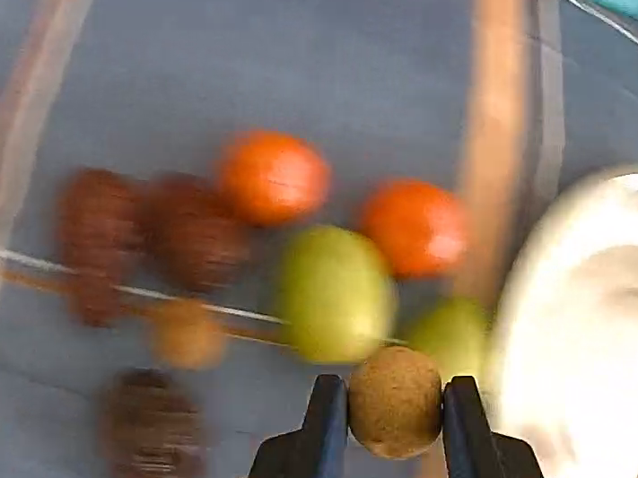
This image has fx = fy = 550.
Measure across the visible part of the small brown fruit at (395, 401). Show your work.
Real size: about 2.6 cm
Edge pixels: (395, 343), (395, 459)
Size in pixels = 459 - 343 = 116 px
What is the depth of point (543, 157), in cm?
26.5
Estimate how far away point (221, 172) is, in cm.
21.0
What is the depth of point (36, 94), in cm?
18.6
